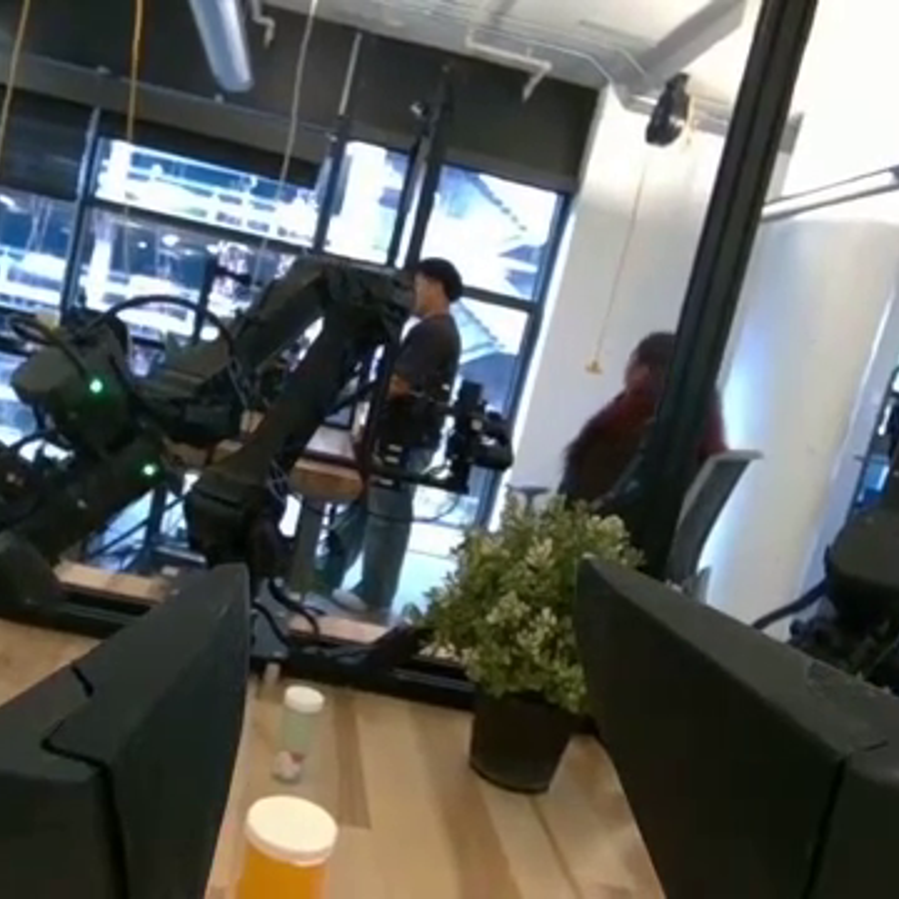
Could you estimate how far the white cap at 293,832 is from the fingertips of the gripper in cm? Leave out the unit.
32.5
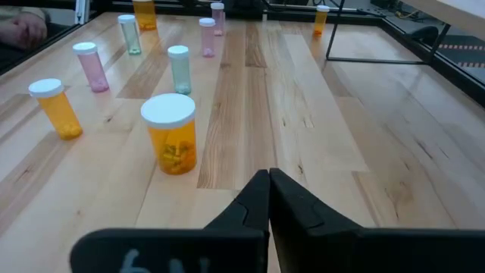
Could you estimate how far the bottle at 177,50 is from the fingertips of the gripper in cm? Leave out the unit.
25.9
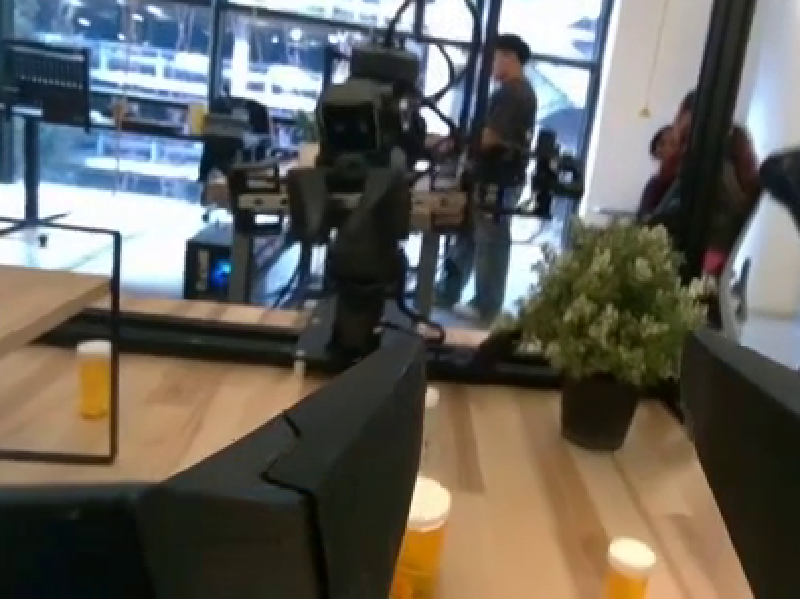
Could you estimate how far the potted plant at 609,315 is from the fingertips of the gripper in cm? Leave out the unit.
44.0
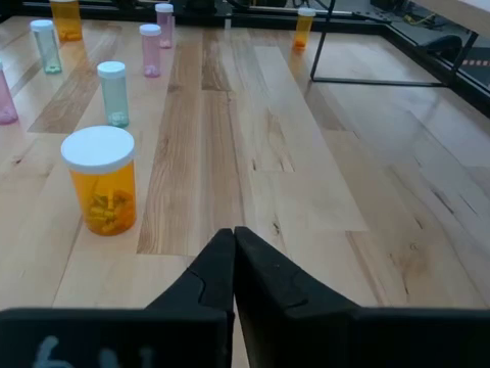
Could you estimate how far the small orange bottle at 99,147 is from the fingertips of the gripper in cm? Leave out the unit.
12.9
